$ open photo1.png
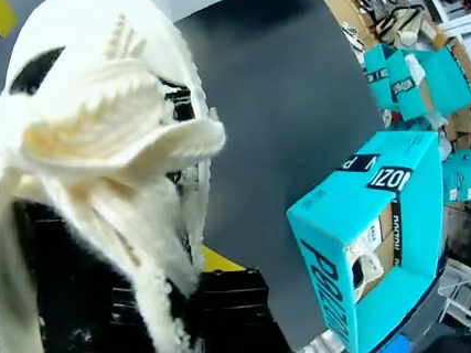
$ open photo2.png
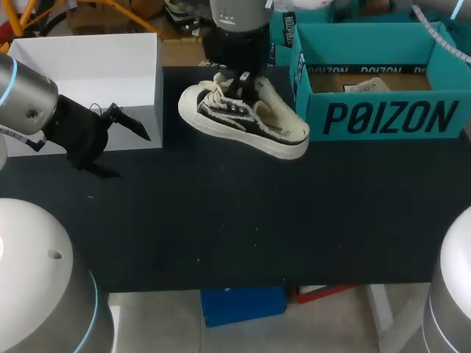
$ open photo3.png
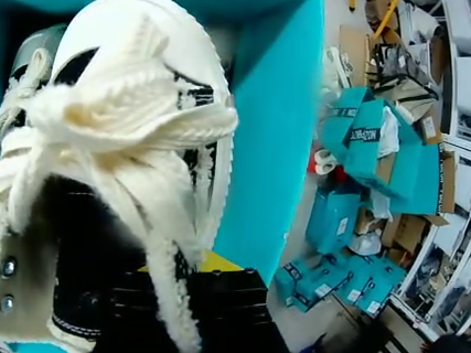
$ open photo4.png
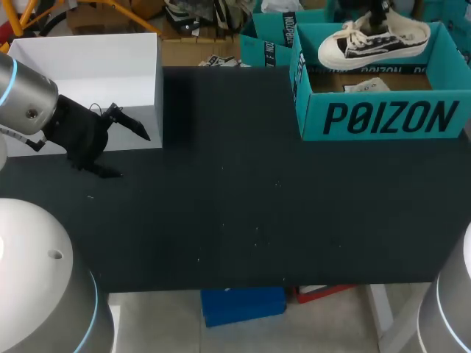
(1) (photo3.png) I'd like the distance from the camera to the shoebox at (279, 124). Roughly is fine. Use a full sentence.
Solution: The shoebox at (279, 124) has a depth from the camera of 18 cm.
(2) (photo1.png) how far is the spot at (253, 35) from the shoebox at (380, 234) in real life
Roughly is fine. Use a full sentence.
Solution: The straight-line distance between the shoebox at (380, 234) and the spot at (253, 35) is 52 cm.
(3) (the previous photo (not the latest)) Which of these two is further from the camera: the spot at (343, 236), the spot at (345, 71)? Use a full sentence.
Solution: Of the spot at (343, 236) and the spot at (345, 71), the one sitting further away is the spot at (343, 236).
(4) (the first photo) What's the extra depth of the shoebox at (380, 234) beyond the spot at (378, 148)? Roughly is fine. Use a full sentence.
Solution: The shoebox at (380, 234) is more remote from the camera than the spot at (378, 148) by 11 cm.
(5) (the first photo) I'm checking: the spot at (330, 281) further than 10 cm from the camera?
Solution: Yes.
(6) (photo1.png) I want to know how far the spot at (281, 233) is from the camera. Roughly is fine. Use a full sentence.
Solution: The scene depth at the spot at (281, 233) is 40 cm.
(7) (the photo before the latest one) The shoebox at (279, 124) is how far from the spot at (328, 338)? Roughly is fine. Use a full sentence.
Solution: The straight-line distance between the spot at (328, 338) and the shoebox at (279, 124) is 356 cm.
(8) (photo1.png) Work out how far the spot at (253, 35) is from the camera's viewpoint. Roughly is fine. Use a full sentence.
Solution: The camera sees the spot at (253, 35) at a depth of 34 cm.
